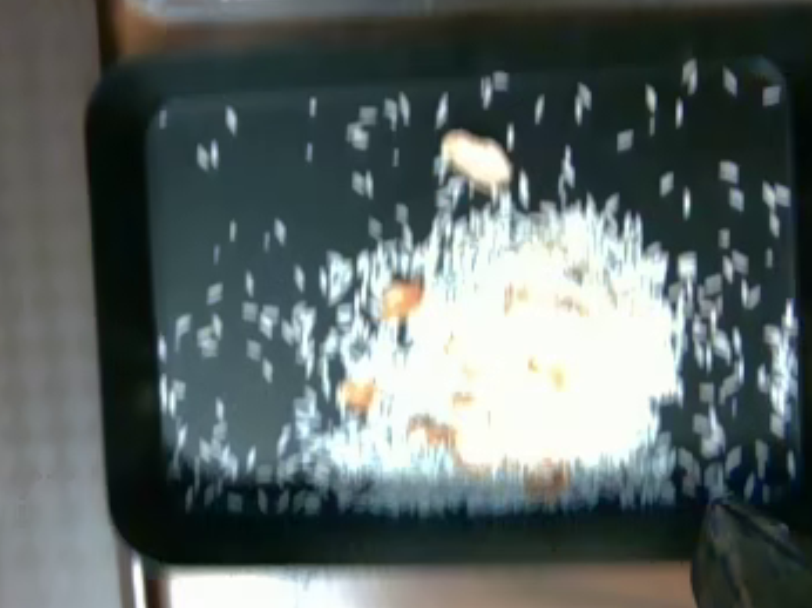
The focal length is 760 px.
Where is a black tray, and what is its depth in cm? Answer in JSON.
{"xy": [794, 50], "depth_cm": 27.4}
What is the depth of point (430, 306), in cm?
29.9
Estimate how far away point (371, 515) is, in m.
0.303
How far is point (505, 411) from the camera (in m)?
0.297
